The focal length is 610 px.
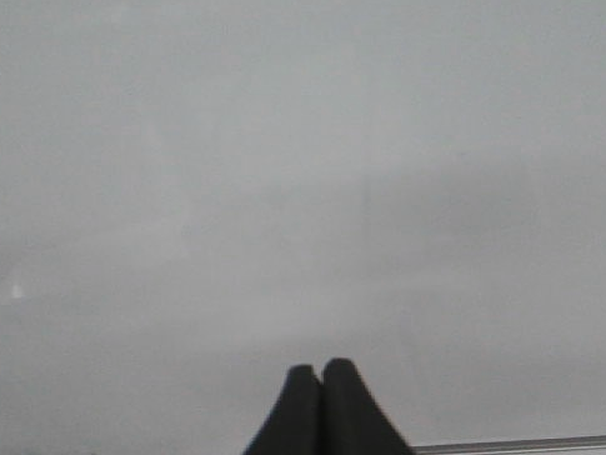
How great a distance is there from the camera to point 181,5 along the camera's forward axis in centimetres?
18.9

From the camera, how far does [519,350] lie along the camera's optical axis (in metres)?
0.242

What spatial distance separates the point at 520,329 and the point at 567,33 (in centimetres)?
11.3

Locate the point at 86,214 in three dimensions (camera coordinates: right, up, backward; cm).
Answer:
(-8.1, 0.5, -23.3)

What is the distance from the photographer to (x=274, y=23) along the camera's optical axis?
18.8 cm

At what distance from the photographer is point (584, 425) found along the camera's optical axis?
0.856 ft

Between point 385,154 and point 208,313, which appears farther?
point 208,313

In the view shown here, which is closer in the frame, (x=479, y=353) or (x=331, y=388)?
(x=331, y=388)

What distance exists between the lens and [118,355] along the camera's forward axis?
10.84 inches

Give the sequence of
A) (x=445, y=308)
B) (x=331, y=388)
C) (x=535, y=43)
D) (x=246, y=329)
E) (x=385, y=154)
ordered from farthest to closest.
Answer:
1. (x=246, y=329)
2. (x=445, y=308)
3. (x=385, y=154)
4. (x=535, y=43)
5. (x=331, y=388)

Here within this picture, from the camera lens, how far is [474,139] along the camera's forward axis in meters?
0.196

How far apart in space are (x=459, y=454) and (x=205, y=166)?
0.580ft

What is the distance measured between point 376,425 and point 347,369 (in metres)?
0.021

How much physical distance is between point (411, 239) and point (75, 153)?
0.123 meters

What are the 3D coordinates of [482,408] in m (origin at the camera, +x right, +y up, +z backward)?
(0.079, -0.079, -0.264)

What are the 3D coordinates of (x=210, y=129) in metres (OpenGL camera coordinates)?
(-0.031, 0.033, -0.208)

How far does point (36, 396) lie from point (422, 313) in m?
0.193

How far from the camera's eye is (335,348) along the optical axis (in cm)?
25.4

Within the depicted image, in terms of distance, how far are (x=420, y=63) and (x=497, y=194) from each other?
0.052 meters

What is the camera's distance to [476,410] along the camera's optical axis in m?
0.266

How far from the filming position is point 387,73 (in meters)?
0.191

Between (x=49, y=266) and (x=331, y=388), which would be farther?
(x=49, y=266)

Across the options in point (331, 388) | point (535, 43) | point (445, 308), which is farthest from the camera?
point (445, 308)
